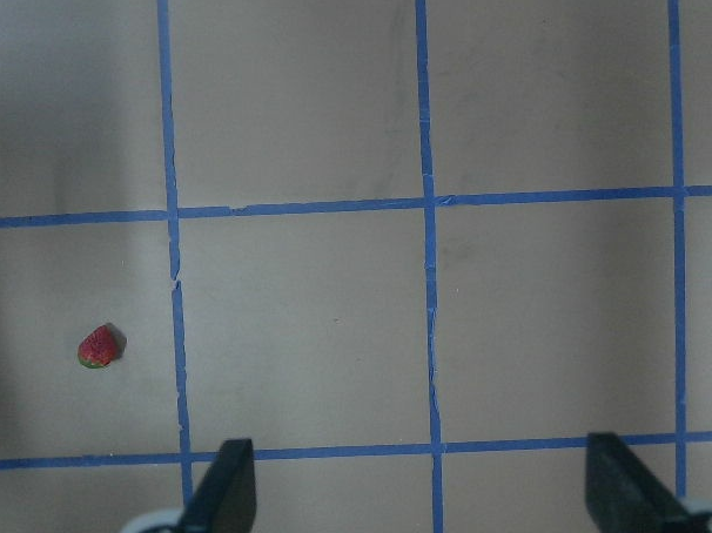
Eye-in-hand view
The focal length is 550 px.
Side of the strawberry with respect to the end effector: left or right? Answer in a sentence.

Horizontally, the strawberry is offset from the gripper to the left.

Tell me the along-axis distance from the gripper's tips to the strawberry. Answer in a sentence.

In the gripper's forward direction, the gap from the tips to the strawberry measures 13.1 in.

